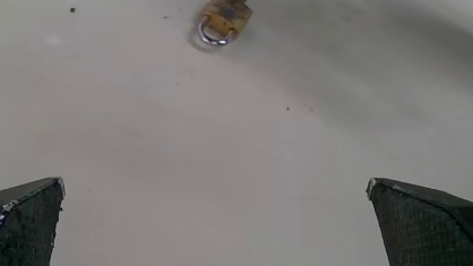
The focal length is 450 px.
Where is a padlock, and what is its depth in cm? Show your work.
Pixel: (223, 16)
Edges: (208, 2), (239, 33)
Size in pixels = √((239 - 208)² + (33 - 2)²) = 44 px
True size ≈ 2.4 cm
Depth = focal length · true size / size in pixels = 450 · 2.4 / 44 = 24.5 cm
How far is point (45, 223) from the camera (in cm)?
9.1
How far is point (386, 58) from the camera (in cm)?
25.8
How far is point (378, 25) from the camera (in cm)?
27.4
